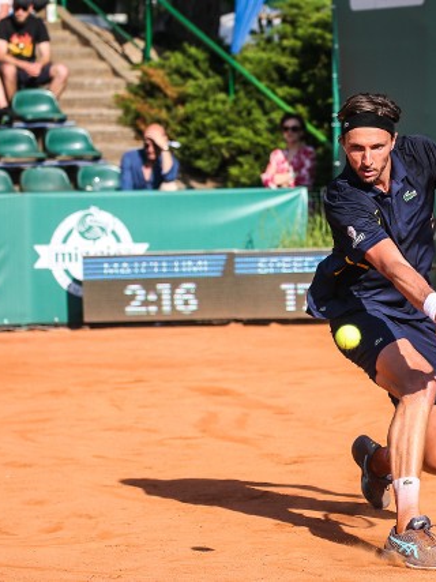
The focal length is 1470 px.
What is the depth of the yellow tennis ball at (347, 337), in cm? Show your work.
Opposite edges: (334, 337), (361, 337)
Actual size ≈ 11.1 cm
Apparent size = 361 - 334 = 27 px
Distance from the camera = focal length × actual size / apparent size = 1470 × 11.1 / 27 = 604.3 cm
